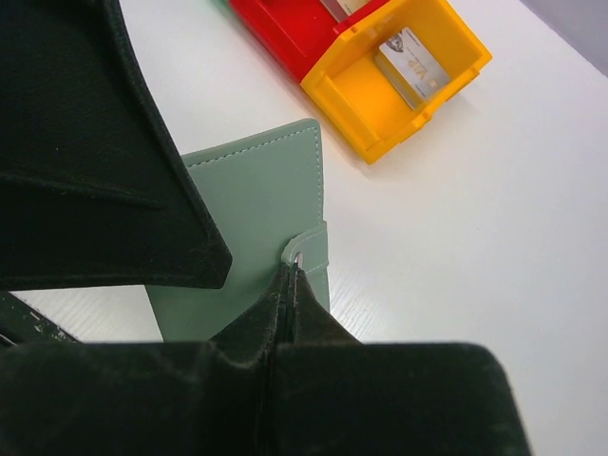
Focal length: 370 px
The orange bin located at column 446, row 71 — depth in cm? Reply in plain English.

45.5 centimeters.

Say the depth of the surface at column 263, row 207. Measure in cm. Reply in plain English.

Around 14.6 centimeters.

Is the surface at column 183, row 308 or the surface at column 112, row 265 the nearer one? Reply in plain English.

The surface at column 112, row 265 is nearer.

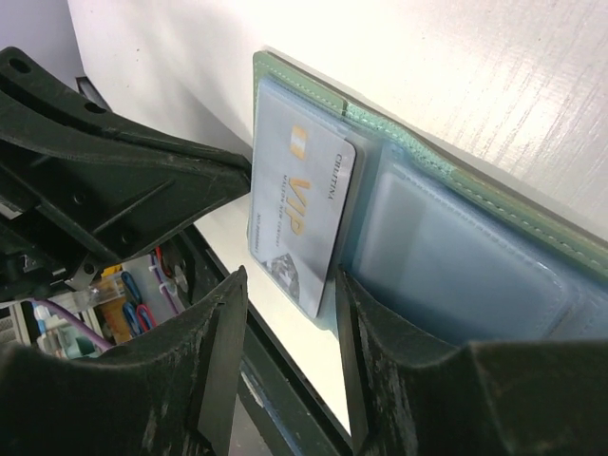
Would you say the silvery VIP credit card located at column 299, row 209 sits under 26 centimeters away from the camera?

Yep

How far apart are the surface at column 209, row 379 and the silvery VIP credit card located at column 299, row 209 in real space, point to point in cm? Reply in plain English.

roughly 7.8 centimeters

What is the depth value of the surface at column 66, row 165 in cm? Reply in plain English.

The depth is 16.7 centimeters.

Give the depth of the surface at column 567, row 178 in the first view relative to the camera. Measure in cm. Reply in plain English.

About 51.2 centimeters.

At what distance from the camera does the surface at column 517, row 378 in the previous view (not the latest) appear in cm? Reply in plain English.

That's 43.8 centimeters.

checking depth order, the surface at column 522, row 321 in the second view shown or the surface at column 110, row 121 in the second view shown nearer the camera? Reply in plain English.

the surface at column 522, row 321 in the second view shown

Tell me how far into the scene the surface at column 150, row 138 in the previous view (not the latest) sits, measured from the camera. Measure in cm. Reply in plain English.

Somewhere near 9.4 centimeters.

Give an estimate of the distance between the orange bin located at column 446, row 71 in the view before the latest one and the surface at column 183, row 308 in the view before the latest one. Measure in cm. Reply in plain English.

Somewhere around 43.9 centimeters.

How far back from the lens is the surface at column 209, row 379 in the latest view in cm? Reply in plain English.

9.2 centimeters.

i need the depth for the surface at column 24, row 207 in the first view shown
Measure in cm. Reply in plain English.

Around 8.2 centimeters.

